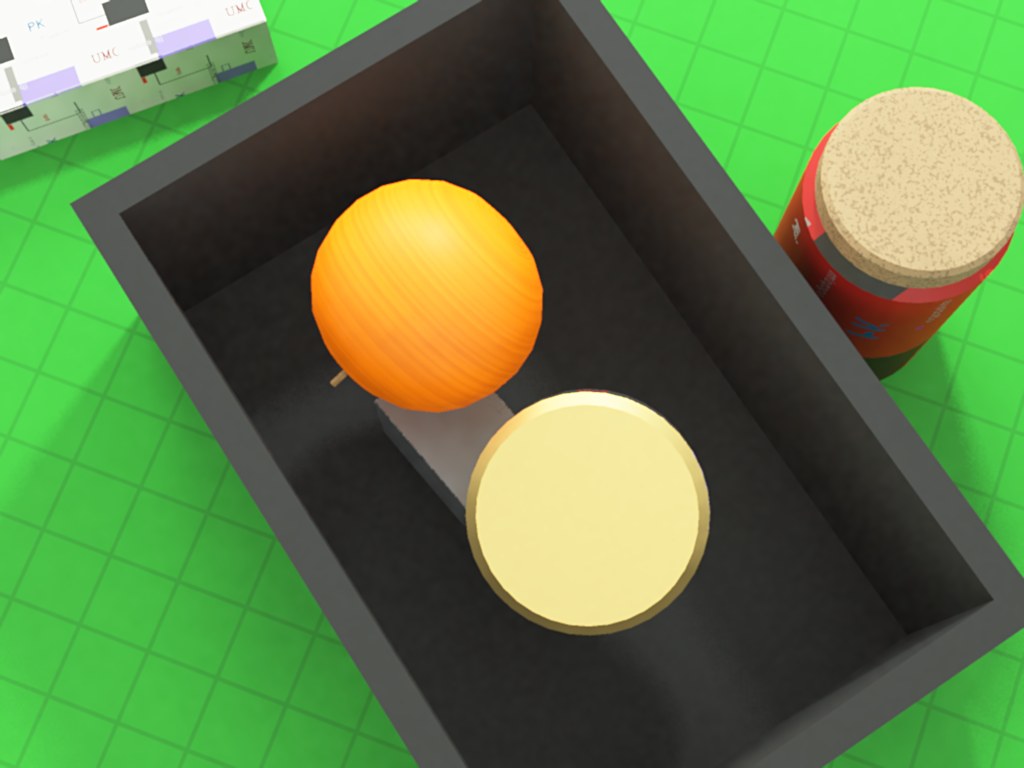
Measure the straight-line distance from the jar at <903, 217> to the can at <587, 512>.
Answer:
0.146 m
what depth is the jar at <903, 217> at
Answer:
0.537 m
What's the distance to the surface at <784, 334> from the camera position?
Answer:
0.565 m
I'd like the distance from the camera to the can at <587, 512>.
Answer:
0.552 m
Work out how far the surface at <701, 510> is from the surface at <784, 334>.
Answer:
0.070 m
